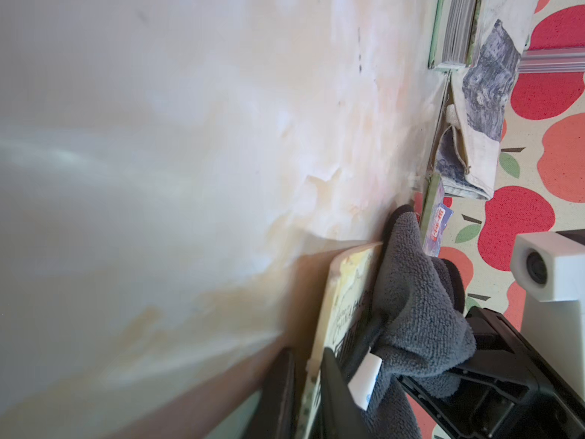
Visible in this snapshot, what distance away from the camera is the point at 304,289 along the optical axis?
0.315 ft

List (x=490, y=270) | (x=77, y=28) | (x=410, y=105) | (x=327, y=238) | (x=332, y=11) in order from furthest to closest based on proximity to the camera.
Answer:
(x=490, y=270)
(x=410, y=105)
(x=327, y=238)
(x=332, y=11)
(x=77, y=28)

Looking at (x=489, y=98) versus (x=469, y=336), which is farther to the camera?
(x=489, y=98)

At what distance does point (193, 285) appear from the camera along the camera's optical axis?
0.052 meters

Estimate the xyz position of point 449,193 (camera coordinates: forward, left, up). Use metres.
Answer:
(0.472, -0.306, 0.048)

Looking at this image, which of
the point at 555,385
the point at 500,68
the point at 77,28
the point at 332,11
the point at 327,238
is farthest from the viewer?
the point at 500,68

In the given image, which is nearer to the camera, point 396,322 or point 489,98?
point 396,322

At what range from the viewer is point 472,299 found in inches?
23.26

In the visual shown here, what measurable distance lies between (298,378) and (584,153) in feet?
2.558

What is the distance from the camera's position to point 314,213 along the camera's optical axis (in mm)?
89

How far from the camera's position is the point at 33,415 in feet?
0.117

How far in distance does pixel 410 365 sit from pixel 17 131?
165 mm

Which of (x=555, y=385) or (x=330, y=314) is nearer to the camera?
(x=330, y=314)

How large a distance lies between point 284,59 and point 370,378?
0.463 ft

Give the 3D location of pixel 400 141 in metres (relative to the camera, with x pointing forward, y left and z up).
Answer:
(0.191, -0.085, 0.057)

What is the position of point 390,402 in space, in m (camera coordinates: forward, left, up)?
(0.148, -0.059, -0.102)

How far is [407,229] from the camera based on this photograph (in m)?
0.172

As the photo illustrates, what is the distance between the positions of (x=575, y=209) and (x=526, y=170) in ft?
0.391

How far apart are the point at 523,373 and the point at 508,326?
0.040m

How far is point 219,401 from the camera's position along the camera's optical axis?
0.068m

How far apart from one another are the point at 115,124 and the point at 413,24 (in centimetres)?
18.4

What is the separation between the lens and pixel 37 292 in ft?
0.109

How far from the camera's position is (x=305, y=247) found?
89mm
